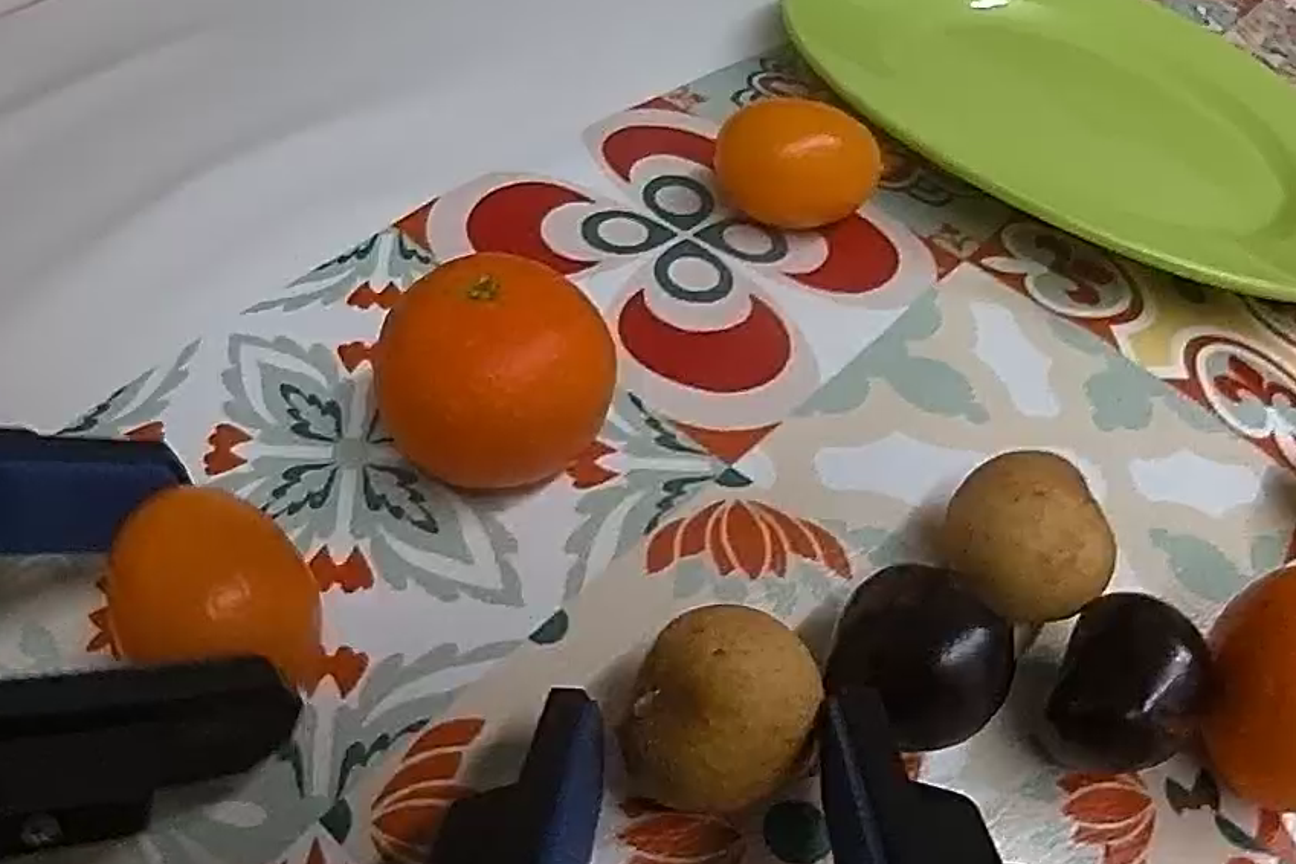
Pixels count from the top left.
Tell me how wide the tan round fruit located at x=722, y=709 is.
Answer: 2 centimetres.
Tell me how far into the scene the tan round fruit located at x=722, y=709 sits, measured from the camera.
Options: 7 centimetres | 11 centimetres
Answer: 11 centimetres
